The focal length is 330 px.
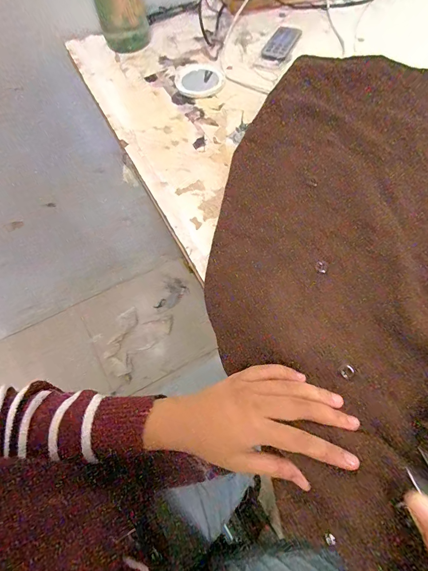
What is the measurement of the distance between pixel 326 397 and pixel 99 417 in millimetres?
212

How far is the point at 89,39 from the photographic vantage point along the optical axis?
553 mm

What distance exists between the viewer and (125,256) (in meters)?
1.10

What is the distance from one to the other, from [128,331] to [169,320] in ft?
0.46

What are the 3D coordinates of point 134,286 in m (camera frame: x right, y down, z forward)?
(-0.281, 0.002, 1.147)

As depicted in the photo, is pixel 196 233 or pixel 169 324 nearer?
pixel 196 233

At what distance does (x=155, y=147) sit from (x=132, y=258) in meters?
0.71

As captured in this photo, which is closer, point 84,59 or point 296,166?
point 296,166

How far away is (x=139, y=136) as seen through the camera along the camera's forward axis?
0.45 m

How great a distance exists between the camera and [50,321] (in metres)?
1.11

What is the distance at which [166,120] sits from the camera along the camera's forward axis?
1.511 feet

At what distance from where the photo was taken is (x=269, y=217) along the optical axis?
358mm

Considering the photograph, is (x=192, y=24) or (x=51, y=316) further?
(x=51, y=316)

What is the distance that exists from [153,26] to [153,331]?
81.9 centimetres

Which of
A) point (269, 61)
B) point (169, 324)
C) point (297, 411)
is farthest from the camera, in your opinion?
point (169, 324)

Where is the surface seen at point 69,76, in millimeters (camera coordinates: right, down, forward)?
(-230, -333, 520)

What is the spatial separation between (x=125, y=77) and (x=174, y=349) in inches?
31.39

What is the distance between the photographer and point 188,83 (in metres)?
0.51

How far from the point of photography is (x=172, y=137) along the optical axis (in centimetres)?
44.4

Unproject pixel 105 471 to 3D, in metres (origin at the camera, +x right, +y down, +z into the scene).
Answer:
(-0.106, 0.181, 0.318)

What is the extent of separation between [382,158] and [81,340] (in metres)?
1.00

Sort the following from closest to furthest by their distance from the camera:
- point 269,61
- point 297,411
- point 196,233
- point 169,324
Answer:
point 297,411 < point 196,233 < point 269,61 < point 169,324

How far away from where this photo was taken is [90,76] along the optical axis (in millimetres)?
506
